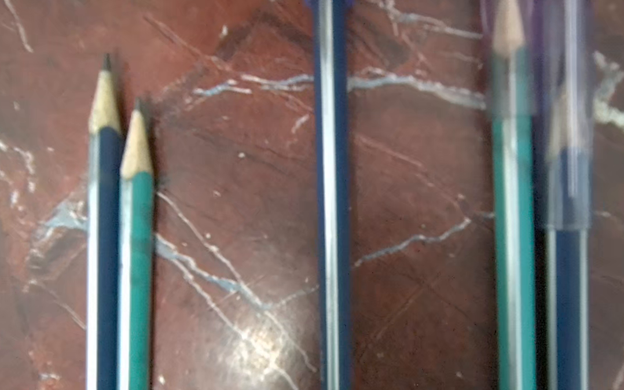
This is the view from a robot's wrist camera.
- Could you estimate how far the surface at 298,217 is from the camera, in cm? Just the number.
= 9.3
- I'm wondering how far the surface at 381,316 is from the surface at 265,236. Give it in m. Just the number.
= 0.033
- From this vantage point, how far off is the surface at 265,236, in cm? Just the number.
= 9.5
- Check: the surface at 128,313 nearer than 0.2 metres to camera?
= Yep.
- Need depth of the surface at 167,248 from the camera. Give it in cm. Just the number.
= 10.0
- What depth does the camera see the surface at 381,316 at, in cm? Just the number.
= 9.0
